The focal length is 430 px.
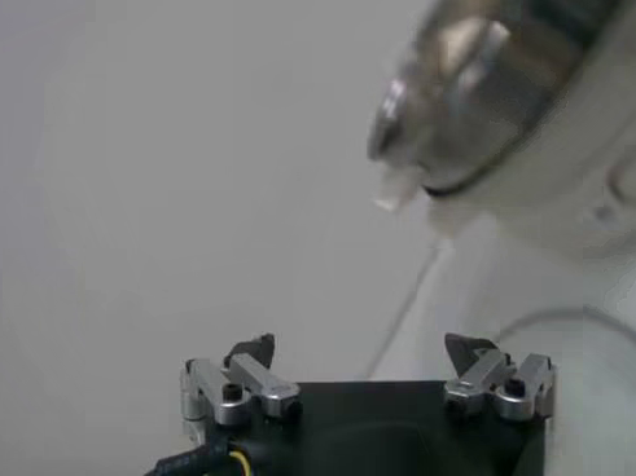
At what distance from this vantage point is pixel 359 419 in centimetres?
15.1

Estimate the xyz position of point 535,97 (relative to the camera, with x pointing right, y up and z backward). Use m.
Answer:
(0.142, 0.092, -0.271)

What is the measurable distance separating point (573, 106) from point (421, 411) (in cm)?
23.1

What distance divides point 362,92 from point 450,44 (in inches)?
9.85

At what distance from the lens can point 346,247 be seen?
2.338ft

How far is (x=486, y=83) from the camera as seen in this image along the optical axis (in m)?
0.270

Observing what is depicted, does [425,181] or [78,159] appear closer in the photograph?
[425,181]

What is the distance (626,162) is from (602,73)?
6.9 cm

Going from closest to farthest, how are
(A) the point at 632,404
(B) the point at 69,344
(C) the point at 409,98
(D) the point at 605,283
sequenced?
(A) the point at 632,404 → (D) the point at 605,283 → (C) the point at 409,98 → (B) the point at 69,344

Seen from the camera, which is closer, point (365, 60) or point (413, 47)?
point (413, 47)

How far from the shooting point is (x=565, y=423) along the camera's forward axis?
329mm

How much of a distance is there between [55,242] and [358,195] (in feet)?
1.593

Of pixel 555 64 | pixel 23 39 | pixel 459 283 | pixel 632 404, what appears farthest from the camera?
pixel 23 39

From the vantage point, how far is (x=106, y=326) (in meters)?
0.706

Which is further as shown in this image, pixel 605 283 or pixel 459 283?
pixel 459 283

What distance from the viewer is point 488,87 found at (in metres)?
0.271

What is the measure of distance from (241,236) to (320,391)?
542mm

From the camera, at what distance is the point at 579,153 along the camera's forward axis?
0.293m

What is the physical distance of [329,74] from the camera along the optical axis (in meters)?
0.672

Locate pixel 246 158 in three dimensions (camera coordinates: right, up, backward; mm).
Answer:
(-112, 126, -682)

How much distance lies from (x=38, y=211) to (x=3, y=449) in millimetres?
406

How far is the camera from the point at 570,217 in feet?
1.099

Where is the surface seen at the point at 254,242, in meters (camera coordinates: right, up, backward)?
(-0.102, -0.008, -0.701)
